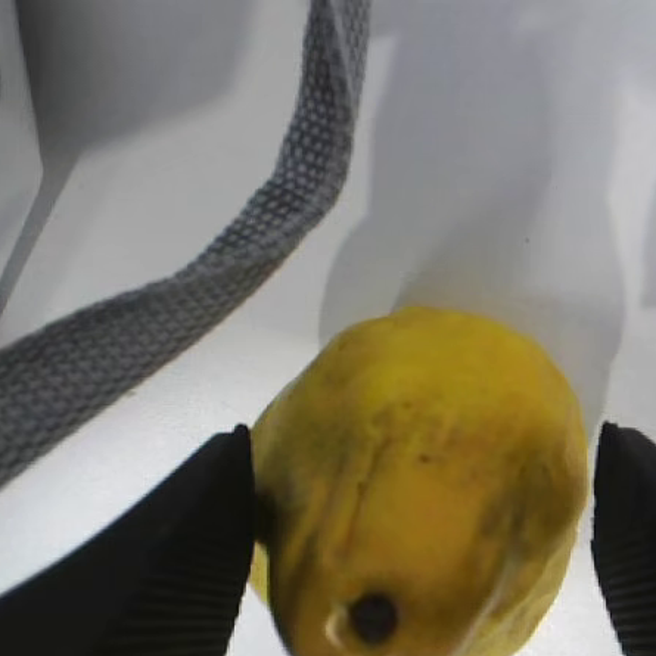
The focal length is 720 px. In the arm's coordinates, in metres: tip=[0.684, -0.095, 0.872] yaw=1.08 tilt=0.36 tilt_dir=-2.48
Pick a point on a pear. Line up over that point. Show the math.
Pear: pixel (423, 503)
Going straight down, the gripper lands at: (419, 478)
Error right in the picture: about 0.006 m
Error up in the picture: about 0.004 m
Picture right, in the arm's axes = (cos(yaw), sin(yaw)) = (cos(1.08), sin(1.08)) = (0.471, 0.882)
Picture up, in the arm's axes = (-sin(yaw), cos(yaw)) = (-0.882, 0.471)
Move = error right * picture right + error up * picture up = 0.006 * (0.471, 0.882) + 0.004 * (-0.882, 0.471) = (-0.001, 0.007) m
Goal = tip + move = (0.684, -0.095) + (-0.001, 0.007) = (0.683, -0.088) m
Distance to move = sqrt((-0.001)^2 + 0.007^2) = 0.007 m
Lined up before moving (within 0.02 m)? 0.007 < 0.02, so yes
